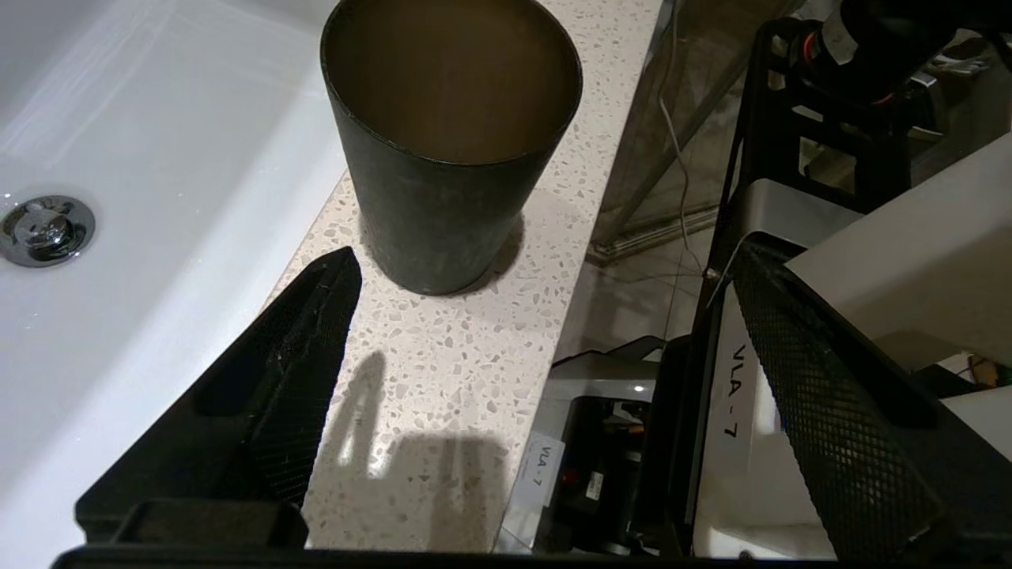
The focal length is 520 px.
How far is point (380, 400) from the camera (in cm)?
22.0
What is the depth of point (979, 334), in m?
0.235
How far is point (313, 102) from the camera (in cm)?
42.7
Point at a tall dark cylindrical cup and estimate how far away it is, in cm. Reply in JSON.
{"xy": [455, 81], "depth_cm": 17.9}
